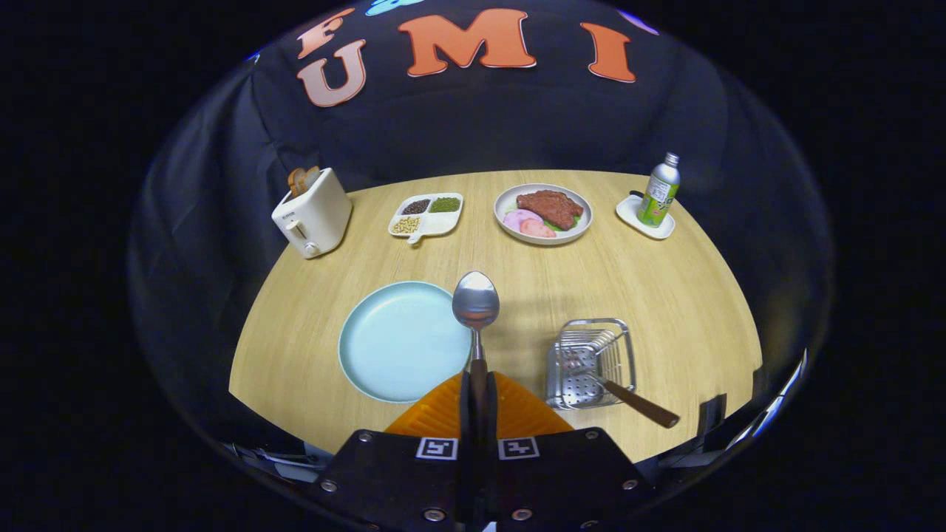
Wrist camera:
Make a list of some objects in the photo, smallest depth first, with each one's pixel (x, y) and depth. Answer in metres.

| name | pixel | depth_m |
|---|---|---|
| metal wire basket | [601, 347] | 0.271 |
| green silver bottle | [664, 182] | 0.306 |
| light blue plate | [405, 339] | 0.321 |
| white toaster | [314, 222] | 0.408 |
| brown meat steak | [555, 207] | 0.436 |
| white divided dish | [627, 210] | 0.440 |
| white divided dish | [431, 224] | 0.474 |
| white bowl | [505, 202] | 0.489 |

